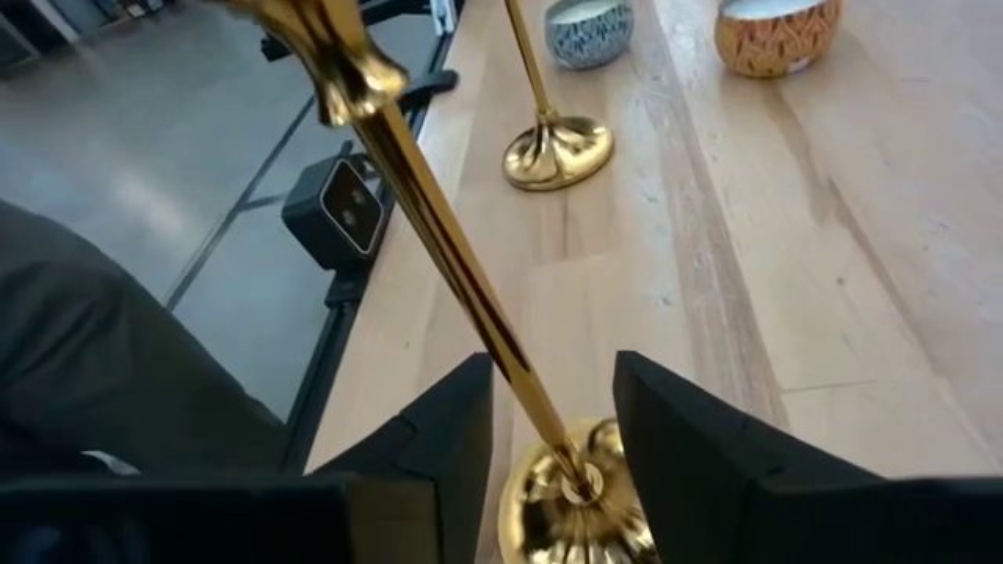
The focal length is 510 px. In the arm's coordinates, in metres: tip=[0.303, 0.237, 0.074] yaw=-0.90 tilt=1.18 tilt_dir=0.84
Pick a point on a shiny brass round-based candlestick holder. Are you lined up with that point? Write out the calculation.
Shiny brass round-based candlestick holder: at (572, 522)
Where the gripper would land, going straight down: (623, 496)
Offset right in the picture: about -0.017 m
Offset up in the picture: about -0.005 m
Picture right, in the arm's axes = (cos(yaw), sin(yaw)) = (cos(-0.90), sin(-0.90)) = (0.622, -0.783)
Picture up, in the arm's axes = (-sin(yaw), cos(yaw)) = (0.783, 0.622)
Move = offset right * picture right + offset up * picture up = -0.017 * (0.622, -0.783) + (-0.005) * (0.783, 0.622) = (-0.014, 0.010) m
New position = tip + move = (0.303, 0.237) + (-0.014, 0.010) = (0.289, 0.247) m
Distance to move = sqrt((-0.014)^2 + 0.010^2) = 0.017 m
Lined up (within 0.02 m)? 0.017 < 0.02, so yes
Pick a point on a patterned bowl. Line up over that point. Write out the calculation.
Patterned bowl: at (586, 39)
Where the gripper would land, going straight down: (623, 496)
Offset right in the picture: about 0.029 m (measured in the arm's xy plane; from this camera angle, the point appears left of the landing spot)
Offset up in the picture: about 0.291 m
Picture right, in the arm's axes = (cos(yaw), sin(yaw)) = (cos(-0.90), sin(-0.90)) = (0.622, -0.783)
Picture up, in the arm's axes = (-sin(yaw), cos(yaw)) = (0.783, 0.622)
Move = offset right * picture right + offset up * picture up = 0.029 * (0.622, -0.783) + 0.291 * (0.783, 0.622) = (0.246, 0.158) m
New position = tip + move = (0.303, 0.237) + (0.246, 0.158) = (0.549, 0.395) m
Distance to move = sqrt(0.246^2 + 0.158^2) = 0.292 m
Already lined up (within 0.02 m)? 0.292 >= 0.02, so no
